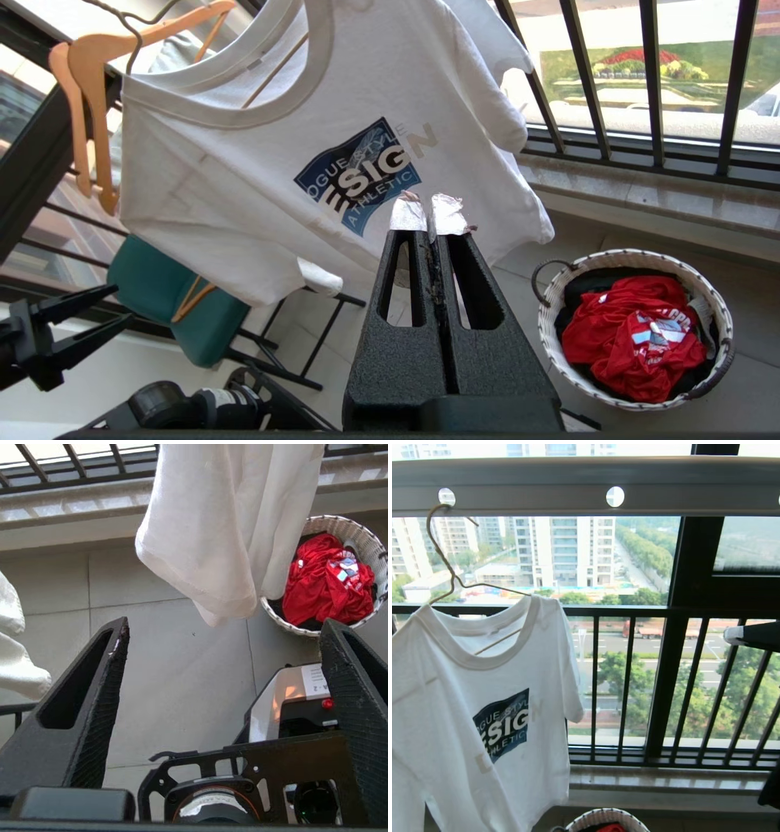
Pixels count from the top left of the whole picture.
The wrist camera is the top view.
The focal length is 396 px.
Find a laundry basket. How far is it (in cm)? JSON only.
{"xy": [548, 342], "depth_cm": 97.0}
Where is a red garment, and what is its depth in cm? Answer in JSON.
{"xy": [633, 335], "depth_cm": 84.1}
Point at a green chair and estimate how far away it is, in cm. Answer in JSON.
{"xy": [171, 306], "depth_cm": 133.2}
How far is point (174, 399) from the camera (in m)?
0.527
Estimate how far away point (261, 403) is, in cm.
62.8
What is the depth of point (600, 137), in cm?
101.4
